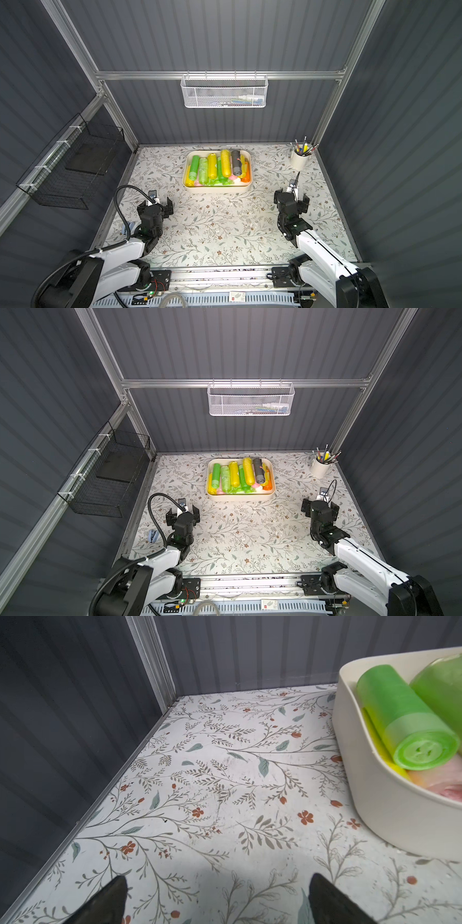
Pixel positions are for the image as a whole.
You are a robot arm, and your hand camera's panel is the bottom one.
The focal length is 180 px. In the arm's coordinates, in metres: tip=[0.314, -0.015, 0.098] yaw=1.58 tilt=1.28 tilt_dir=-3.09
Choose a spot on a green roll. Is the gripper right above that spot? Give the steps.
Green roll: at (405, 729)
Spot straight below the gripper: (233, 922)
Error right in the picture ~ 0.169 m
Error up in the picture ~ 0.110 m
Picture right, in the arm's axes = (cos(yaw), sin(yaw)) = (cos(1.58), sin(1.58)) = (-0.009, 1.000)
Picture up, in the arm's axes = (-sin(yaw), cos(yaw)) = (-1.000, -0.009)
Move = error right * picture right + error up * picture up = 0.169 * (-0.009, 1.000) + 0.110 * (-1.000, -0.009) = (-0.112, 0.168) m
Target = tip + move = (0.314, -0.015) + (-0.112, 0.168) = (0.202, 0.153) m
Length of the move = sqrt((-0.112)**2 + 0.168**2) = 0.202 m
Lined up (within 0.02 m)? 0.202 >= 0.02, so no
